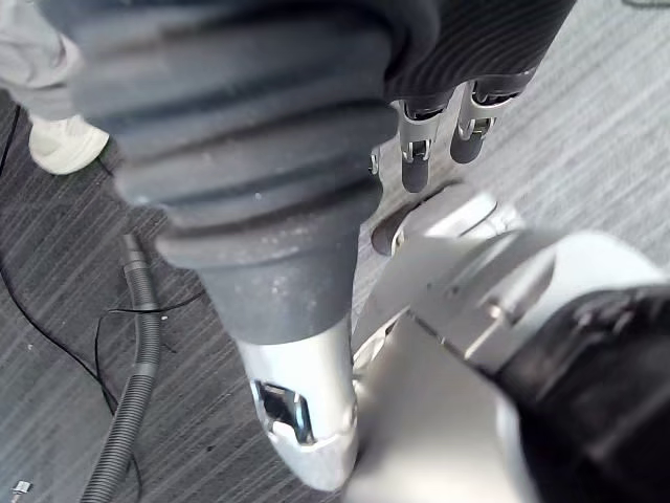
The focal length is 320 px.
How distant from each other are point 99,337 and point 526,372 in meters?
0.76

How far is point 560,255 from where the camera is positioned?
0.311 feet

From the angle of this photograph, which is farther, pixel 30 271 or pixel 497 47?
pixel 30 271

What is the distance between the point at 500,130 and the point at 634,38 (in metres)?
0.24

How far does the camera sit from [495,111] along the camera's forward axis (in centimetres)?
15.6

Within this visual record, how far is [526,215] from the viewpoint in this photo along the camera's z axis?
1.707 ft

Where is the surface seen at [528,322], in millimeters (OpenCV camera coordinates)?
(56, 16, 89)

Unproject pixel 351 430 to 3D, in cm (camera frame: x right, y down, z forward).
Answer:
(0.6, 3.9, 7.5)

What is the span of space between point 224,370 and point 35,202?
498 millimetres

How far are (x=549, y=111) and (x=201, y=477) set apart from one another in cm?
97.7

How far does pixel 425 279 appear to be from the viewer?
0.15m

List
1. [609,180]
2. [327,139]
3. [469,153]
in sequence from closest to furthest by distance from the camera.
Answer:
[327,139], [469,153], [609,180]

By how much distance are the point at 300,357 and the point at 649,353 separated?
7.5 centimetres

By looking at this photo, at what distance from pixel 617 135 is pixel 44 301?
107.5 centimetres

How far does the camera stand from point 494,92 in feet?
0.44

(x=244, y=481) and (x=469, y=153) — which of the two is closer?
(x=469, y=153)

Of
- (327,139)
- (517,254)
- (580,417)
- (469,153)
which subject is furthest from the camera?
(469,153)

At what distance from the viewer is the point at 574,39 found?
1.571 ft

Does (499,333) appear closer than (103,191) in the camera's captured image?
Yes

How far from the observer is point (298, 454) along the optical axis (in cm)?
7.2

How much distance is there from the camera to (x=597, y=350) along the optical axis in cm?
7.4

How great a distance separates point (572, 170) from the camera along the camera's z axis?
19.74 inches

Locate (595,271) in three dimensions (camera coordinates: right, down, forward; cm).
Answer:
(7.5, 0.2, 8.9)
